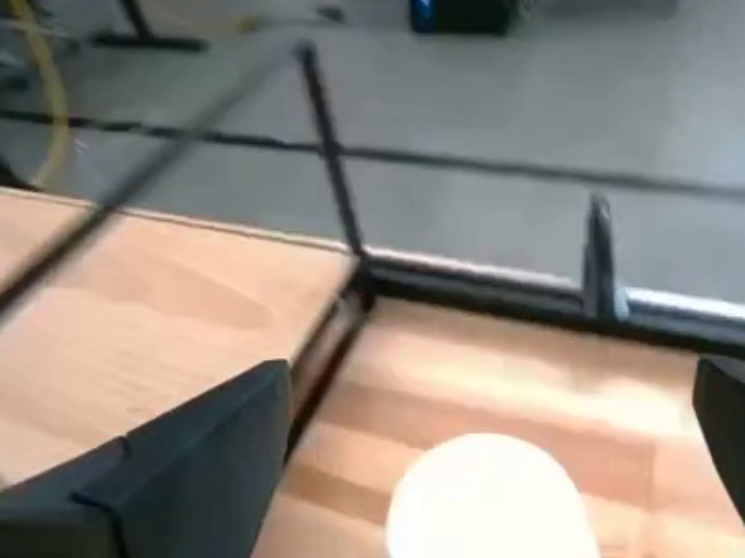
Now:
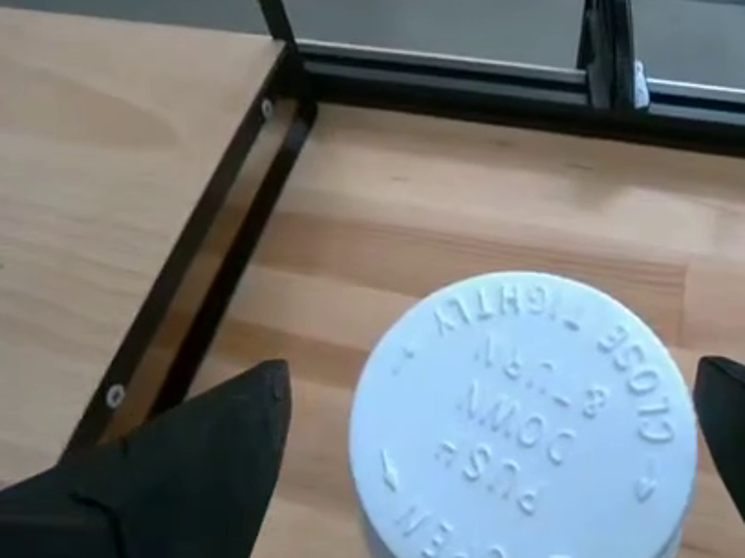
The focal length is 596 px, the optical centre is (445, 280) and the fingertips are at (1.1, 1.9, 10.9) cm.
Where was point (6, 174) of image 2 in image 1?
[148, 341]
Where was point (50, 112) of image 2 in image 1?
[185, 297]
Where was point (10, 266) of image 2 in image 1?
[142, 408]
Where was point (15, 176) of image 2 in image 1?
[154, 342]
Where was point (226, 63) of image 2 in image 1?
[313, 270]
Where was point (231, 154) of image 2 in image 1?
[309, 335]
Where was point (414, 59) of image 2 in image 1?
[453, 270]
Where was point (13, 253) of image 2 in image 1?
[145, 399]
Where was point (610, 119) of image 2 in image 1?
[599, 324]
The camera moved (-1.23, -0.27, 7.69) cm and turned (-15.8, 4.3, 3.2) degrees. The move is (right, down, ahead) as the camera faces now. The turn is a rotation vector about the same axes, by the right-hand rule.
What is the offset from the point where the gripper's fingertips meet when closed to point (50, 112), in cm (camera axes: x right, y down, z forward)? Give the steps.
Match in image 1: (185, 297)
Lens distortion: small
With the camera's turn undone = (185, 297) rotated by (15.8, -4.3, -3.2) degrees = (118, 144)
Parallax in x = 118 − 50 = 68 px
Pixels from centre = 118 − 445 = -327 px
Depth = (focal length × move right − pixels from centre × move ahead) / parallax = (596 × (-1.23) − (-327) × 7.69) / 68 = (-733.08 − (-2514.63)) / 68 = 1781.55 / 68 = 26.2 cm
Right of the camera ≈ -17.6 cm
Down from the camera ≈ -7.5 cm
From the fingertips = (right, down, depth) − fingertips = (-17.6, -7.5, 26.2) − (1.1, 1.9, 10.9) = (-18.7, -9.4, 15.3) cm
Between the fingers? no
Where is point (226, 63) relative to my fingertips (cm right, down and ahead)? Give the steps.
Match in image 1: (313, 270)
Lens distortion: small
With the camera's turn undone = (313, 270) rotated by (15.8, -4.3, -3.2) degrees = (253, 108)
Parallax in y = 108 − 63 = 45 px
Pixels from centre = 108 − 280 = -172 px
Depth = (focal length × move down − pixels from centre × move ahead) / parallax = (596 × (-0.27) − (-172) × 7.69) / 45 = (-160.92 − (-1322.68)) / 45 = 1161.76 / 45 = 25.8 cm
Right of the camera ≈ -9.6 cm
Down from the camera ≈ -9.5 cm
From the fingertips = (right, down, depth) − fingertips = (-9.6, -9.5, 25.8) − (1.1, 1.9, 10.9) = (-10.7, -11.4, 14.9) cm
Between the fingers? no
